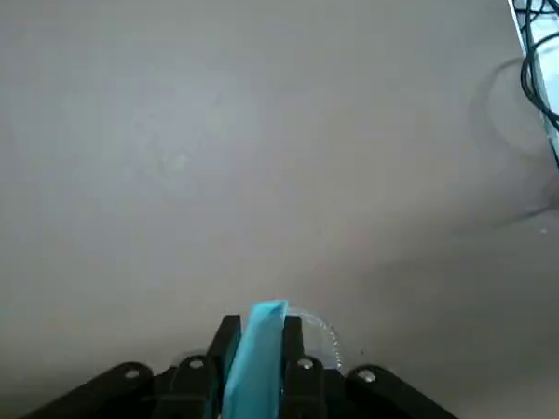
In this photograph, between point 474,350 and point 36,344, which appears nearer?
point 474,350

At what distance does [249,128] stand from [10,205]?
34.2 cm

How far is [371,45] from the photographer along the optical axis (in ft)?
1.41

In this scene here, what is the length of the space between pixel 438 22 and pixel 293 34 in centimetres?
16.9

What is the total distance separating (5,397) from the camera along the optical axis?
1.732 ft

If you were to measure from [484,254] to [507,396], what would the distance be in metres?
0.20

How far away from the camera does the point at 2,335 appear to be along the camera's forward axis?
0.52m

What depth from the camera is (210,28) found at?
0.44 metres

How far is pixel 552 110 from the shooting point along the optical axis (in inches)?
16.65

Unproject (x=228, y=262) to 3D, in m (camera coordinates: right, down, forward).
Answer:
(-0.067, 0.070, 0.477)

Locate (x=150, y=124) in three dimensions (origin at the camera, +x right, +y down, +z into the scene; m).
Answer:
(-0.164, -0.108, 0.461)

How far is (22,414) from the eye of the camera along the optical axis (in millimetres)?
530

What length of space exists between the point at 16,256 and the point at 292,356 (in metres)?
0.53

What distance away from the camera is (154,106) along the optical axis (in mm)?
458

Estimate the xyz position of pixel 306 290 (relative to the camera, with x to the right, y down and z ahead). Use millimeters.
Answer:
(36, 108, 474)

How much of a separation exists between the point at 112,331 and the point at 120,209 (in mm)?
175

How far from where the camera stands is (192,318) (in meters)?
0.49

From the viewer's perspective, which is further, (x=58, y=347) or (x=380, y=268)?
(x=58, y=347)

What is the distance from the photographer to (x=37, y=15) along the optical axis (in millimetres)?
453

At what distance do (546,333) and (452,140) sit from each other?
28.2 centimetres
